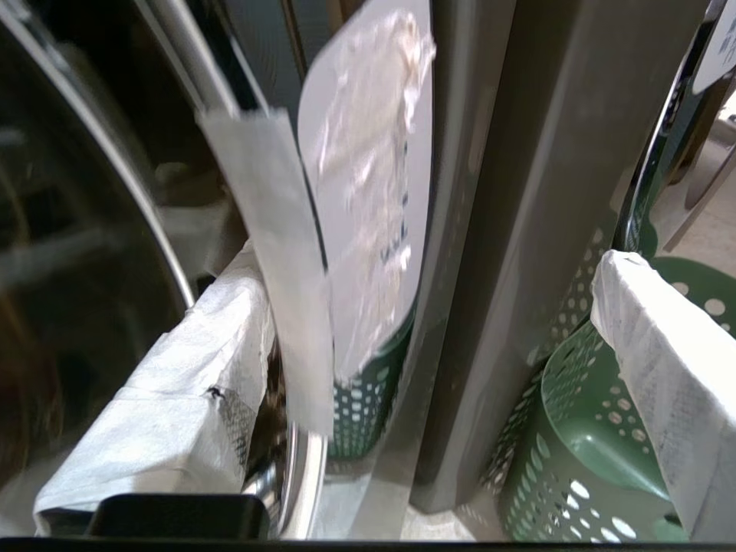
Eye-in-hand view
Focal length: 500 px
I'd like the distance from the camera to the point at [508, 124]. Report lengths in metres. 0.224 m
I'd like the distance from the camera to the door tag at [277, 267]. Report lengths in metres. 0.099 m
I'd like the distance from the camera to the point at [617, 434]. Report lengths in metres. 0.632 m
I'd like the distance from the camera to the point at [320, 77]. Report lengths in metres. 0.082 m
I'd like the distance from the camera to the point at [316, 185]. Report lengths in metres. 0.090 m
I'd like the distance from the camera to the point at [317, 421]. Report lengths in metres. 0.134 m
